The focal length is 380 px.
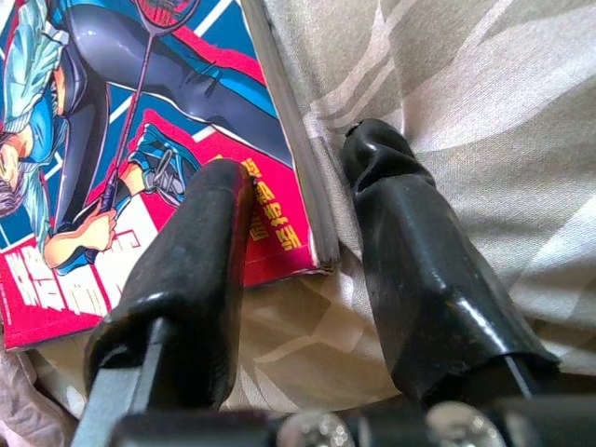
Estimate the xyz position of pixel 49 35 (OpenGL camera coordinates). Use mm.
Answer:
(-96, 72, -145)

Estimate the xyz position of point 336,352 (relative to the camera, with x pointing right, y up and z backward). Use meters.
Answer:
(0.014, -0.043, -0.121)

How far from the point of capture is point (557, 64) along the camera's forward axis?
0.073m

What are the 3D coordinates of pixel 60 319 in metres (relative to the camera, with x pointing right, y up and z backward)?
(-0.107, -0.046, -0.169)

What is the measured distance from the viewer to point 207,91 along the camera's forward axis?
0.108 m

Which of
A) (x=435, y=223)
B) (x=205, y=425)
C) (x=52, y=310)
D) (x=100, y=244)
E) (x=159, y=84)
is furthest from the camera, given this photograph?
(x=52, y=310)

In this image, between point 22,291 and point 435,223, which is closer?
point 435,223

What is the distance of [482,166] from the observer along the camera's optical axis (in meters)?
0.083

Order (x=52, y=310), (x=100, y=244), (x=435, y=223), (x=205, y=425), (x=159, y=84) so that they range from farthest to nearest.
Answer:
1. (x=52, y=310)
2. (x=100, y=244)
3. (x=159, y=84)
4. (x=435, y=223)
5. (x=205, y=425)

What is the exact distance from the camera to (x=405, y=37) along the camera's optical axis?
0.085 metres

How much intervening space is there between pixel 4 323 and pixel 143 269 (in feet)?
0.654

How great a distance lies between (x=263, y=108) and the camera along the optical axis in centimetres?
9.8

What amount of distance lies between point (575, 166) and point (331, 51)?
0.202ft

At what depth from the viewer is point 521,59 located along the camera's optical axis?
0.076 metres

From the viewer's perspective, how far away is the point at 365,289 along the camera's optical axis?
0.101 meters

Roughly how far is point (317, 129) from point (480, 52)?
0.041m

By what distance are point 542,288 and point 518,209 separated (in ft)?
0.062

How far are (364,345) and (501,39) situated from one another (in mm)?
87

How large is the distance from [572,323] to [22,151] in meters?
0.213

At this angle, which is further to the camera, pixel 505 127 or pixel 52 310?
pixel 52 310

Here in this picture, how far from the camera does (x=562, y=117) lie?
7.4 cm

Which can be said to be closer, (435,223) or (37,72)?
(435,223)

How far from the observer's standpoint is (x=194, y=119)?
4.43 inches
